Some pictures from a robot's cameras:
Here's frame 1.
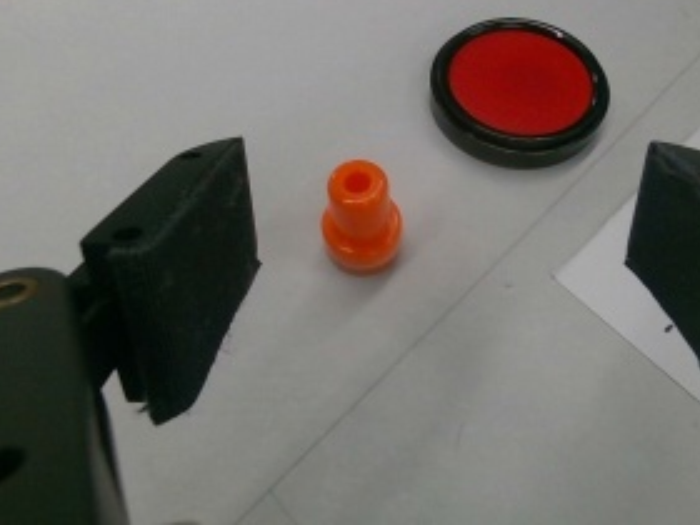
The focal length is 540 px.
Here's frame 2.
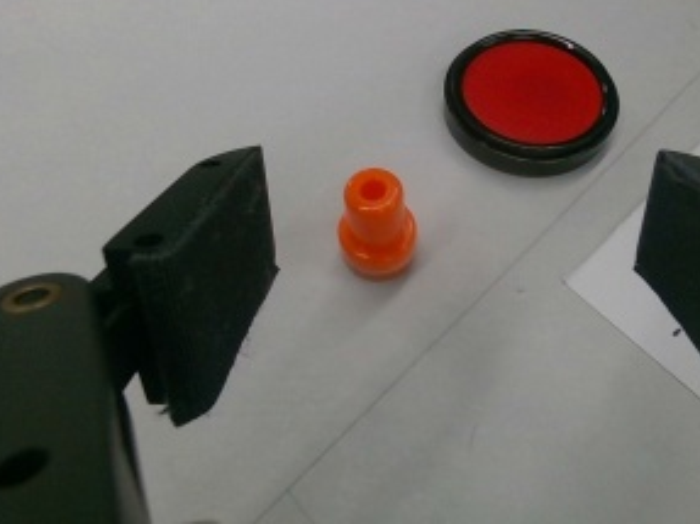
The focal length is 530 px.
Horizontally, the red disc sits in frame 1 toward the right.
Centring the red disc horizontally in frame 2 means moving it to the left.
